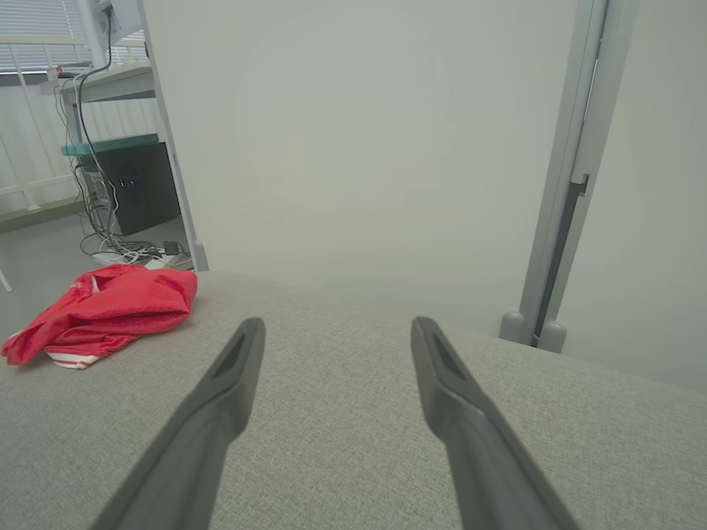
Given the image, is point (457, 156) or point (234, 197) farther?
point (234, 197)

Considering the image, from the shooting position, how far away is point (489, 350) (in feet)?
1.357

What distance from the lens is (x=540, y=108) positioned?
0.593 meters

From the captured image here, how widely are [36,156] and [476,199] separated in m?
3.238

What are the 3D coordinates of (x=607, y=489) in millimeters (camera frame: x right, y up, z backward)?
(174, -153, -243)

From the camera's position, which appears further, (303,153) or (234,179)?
(234,179)

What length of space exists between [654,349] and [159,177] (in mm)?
2544

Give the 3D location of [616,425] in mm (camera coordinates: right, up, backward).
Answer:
(218, -133, -302)

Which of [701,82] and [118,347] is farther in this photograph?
[701,82]

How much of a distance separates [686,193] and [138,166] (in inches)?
96.10

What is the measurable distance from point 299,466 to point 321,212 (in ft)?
2.251

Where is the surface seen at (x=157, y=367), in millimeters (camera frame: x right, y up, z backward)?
(-214, -111, -374)

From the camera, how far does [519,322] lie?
72.1 centimetres

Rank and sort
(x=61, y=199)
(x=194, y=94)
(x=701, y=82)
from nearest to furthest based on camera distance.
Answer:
(x=701, y=82), (x=194, y=94), (x=61, y=199)

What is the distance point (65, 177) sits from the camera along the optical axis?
2.667 metres

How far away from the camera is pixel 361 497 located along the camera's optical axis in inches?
9.30

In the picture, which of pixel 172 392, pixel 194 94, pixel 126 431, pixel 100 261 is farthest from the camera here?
pixel 100 261

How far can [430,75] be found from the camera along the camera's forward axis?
0.658m

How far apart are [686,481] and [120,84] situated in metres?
1.824

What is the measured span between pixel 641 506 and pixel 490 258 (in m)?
0.517

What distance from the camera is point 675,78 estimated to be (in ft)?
1.632

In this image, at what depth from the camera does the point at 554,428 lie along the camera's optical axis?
0.963ft

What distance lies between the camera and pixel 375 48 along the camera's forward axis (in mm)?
690
